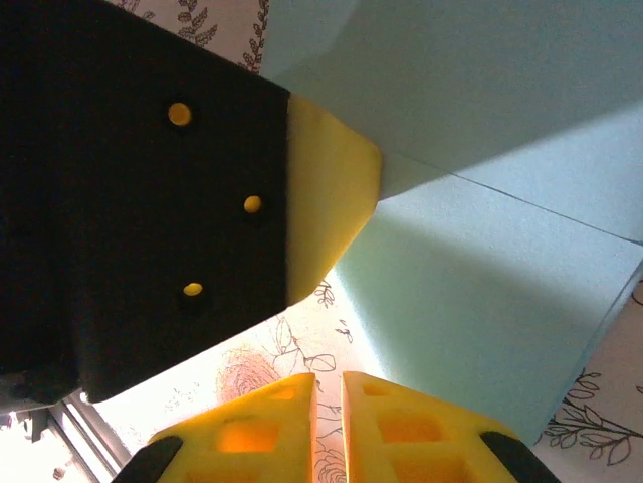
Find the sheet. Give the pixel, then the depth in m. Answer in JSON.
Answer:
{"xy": [482, 273], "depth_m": 0.087}

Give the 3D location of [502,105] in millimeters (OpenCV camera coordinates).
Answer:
(36, -27, 78)

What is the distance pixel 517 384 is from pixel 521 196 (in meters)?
0.043

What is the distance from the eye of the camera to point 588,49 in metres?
0.068

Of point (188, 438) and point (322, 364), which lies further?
point (322, 364)

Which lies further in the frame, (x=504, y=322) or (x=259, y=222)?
(x=504, y=322)

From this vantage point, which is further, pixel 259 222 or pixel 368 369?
pixel 368 369

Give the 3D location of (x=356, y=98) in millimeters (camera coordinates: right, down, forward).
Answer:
(8, -34, 95)

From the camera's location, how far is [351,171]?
7.7 centimetres

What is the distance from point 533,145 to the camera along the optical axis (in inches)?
3.00

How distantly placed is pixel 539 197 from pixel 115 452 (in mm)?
265

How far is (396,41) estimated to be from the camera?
86 mm

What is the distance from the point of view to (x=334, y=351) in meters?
0.117

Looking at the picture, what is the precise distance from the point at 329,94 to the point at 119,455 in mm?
243

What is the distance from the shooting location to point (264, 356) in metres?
0.135

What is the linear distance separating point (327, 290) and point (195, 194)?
0.063m

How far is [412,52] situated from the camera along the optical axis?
85 mm

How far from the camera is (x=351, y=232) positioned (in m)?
0.083
